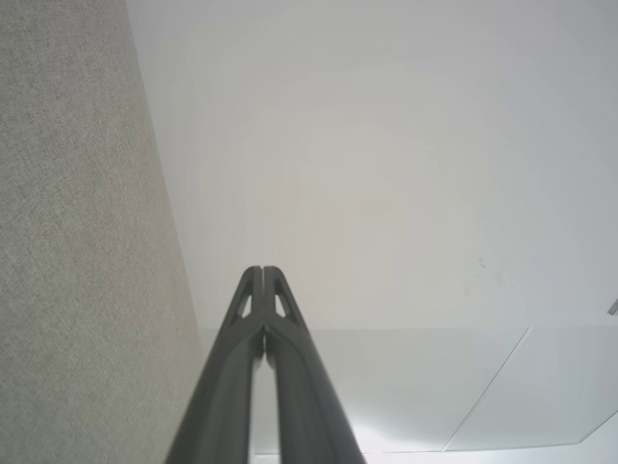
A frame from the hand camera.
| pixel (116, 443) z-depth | 8.9in |
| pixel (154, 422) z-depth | 11.9in |
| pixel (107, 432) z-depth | 8.5in |
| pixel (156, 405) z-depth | 12.3in |
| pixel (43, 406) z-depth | 6.1in |
